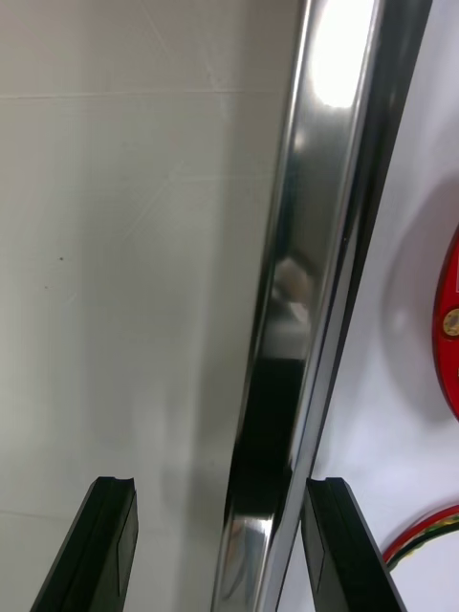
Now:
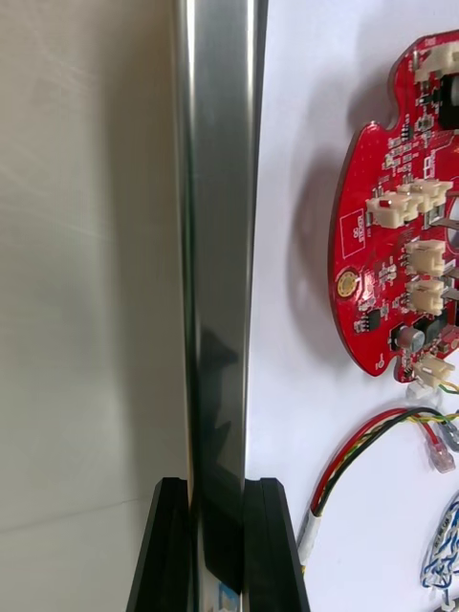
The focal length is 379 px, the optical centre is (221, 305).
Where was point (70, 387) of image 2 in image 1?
out of view
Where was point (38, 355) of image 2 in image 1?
out of view
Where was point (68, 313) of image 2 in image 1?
out of view
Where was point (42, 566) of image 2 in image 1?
out of view
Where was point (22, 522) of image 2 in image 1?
out of view
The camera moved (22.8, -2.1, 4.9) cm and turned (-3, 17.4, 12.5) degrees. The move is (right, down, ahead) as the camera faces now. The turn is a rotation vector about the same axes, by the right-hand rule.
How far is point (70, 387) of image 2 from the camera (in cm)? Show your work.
In image 1: out of view, so can't triangulate
Estimated depth ≈ 11.2 cm
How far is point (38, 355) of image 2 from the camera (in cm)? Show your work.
In image 1: out of view, so can't triangulate
Estimated depth ≈ 10.6 cm
